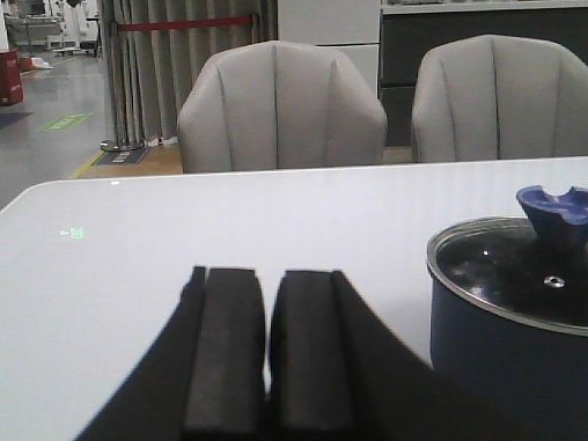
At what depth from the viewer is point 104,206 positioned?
779 millimetres

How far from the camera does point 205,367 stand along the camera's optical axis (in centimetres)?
8.5

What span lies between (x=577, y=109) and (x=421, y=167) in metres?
0.626

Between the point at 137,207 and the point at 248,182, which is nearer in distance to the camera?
the point at 137,207

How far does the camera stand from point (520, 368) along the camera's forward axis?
350 mm

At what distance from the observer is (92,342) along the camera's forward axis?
48.2 cm

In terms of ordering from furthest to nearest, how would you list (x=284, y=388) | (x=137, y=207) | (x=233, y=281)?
(x=137, y=207), (x=233, y=281), (x=284, y=388)

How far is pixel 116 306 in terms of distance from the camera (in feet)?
1.756

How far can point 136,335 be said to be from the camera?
19.31 inches

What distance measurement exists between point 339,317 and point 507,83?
4.643 feet

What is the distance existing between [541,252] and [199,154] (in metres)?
0.973

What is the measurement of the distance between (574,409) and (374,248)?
31.4cm

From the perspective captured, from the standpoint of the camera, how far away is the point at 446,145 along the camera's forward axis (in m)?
1.319

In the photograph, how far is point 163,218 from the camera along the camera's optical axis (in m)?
0.736

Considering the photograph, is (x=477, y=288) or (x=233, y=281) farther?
(x=477, y=288)

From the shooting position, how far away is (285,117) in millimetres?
1380

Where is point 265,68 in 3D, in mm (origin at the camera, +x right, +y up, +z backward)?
(-69, 372, -1368)

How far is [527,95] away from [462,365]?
1.147m

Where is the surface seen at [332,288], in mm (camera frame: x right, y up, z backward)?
(7, -13, -109)

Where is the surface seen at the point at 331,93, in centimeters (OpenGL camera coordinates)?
(9.0, 30.4, -133.9)

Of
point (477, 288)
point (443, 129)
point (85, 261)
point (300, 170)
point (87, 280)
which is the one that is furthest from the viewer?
point (443, 129)

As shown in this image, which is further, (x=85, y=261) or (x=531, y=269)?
(x=85, y=261)

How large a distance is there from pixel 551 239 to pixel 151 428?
36.0cm
